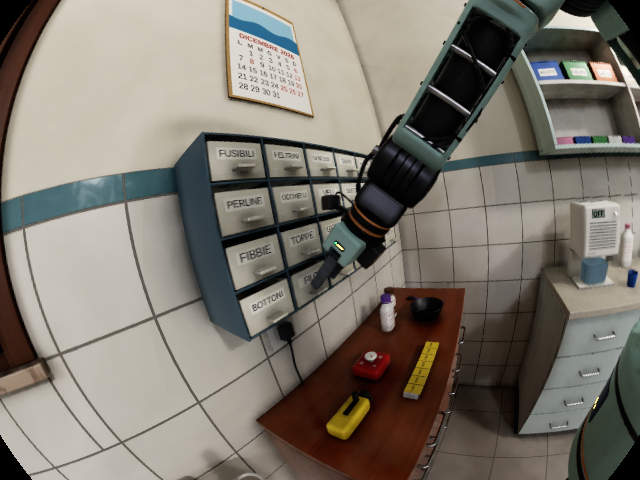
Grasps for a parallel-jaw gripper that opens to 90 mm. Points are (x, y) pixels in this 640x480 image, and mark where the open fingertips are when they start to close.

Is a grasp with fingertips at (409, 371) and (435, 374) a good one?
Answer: Yes

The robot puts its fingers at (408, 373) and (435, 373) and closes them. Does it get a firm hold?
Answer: Yes

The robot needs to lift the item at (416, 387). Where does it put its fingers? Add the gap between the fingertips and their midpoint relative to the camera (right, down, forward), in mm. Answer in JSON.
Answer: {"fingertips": [[408, 371], [437, 372]], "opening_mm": 79, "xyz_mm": [267, 344, 476]}

